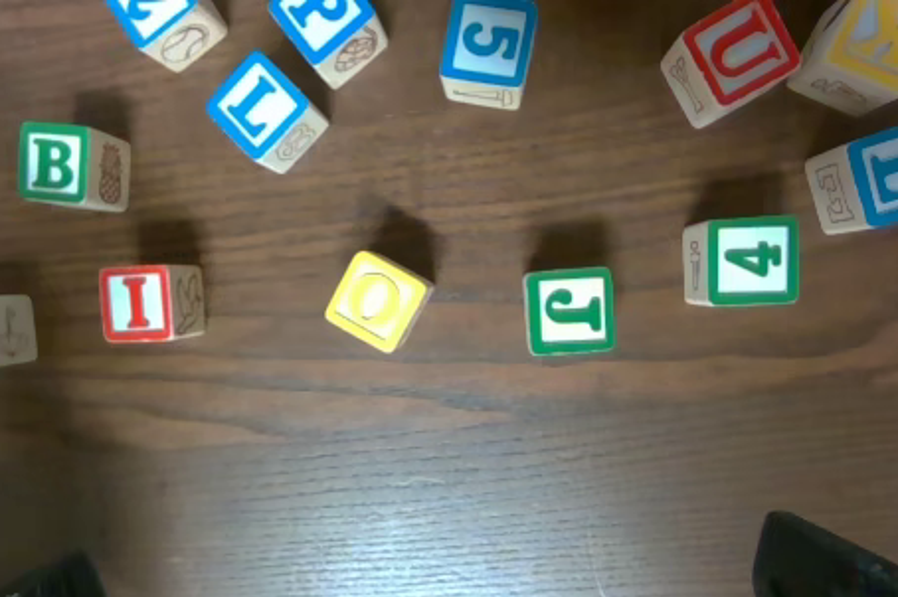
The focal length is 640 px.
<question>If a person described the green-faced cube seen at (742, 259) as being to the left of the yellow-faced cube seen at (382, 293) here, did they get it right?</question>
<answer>No.</answer>
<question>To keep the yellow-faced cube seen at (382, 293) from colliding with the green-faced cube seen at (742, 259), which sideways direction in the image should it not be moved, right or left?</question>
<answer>Right.</answer>
